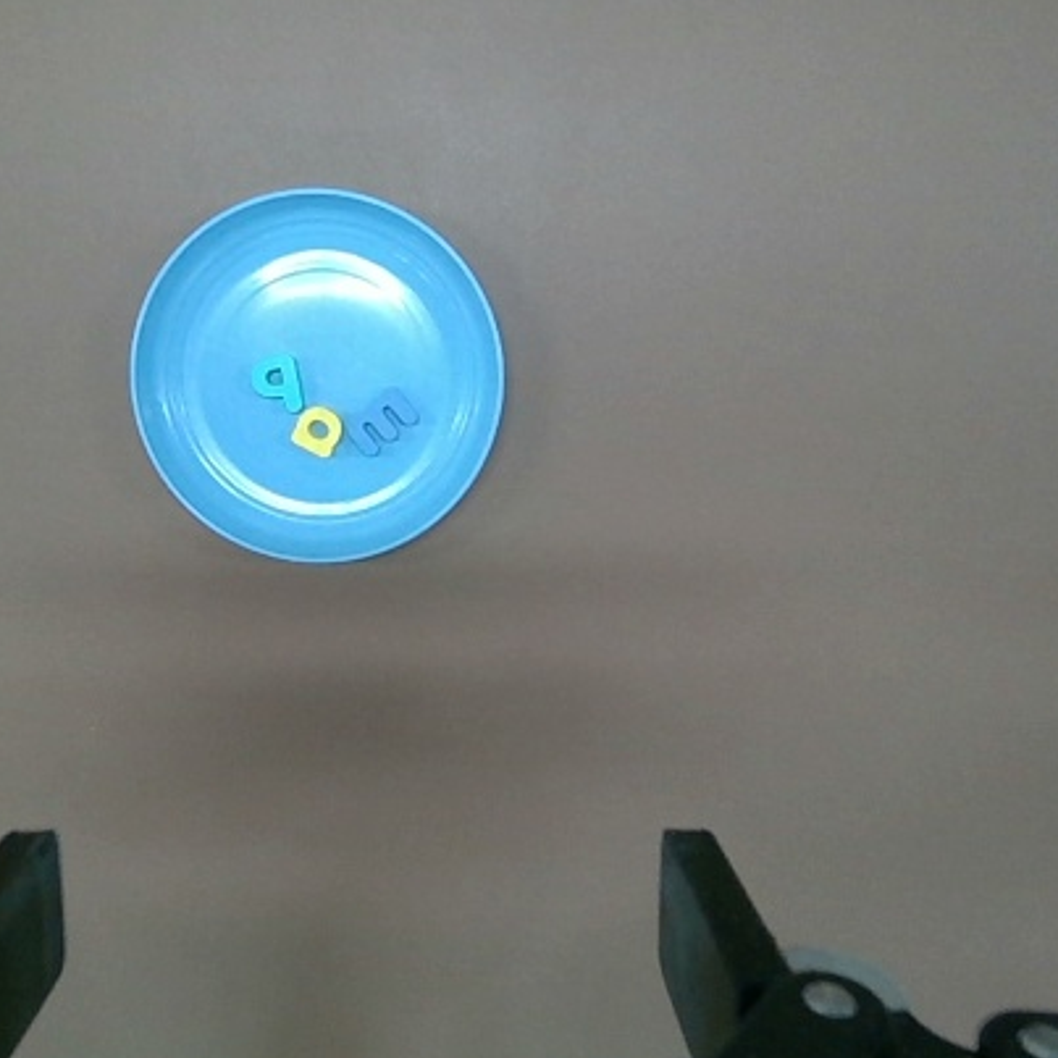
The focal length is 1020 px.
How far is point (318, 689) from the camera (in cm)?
58.5
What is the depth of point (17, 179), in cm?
54.6
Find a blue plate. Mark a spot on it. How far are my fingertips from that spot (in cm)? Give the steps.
Where the fingertips would meet: pixel (364, 852), depth ≈ 16.4 cm
Blue plate: pixel (318, 345), depth ≈ 55.5 cm
Ahead = object depth − fingertip depth = 55.5 − 16.4 = 39.1 cm
Right of the fingertips ≈ -4.9 cm
Down from the fingertips ≈ -12.9 cm
Total distance = √(ahead² + right² + down²) = √(39.1² + (-4.9)² + (-12.9)²) = 41.5 cm
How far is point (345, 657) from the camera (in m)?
0.583
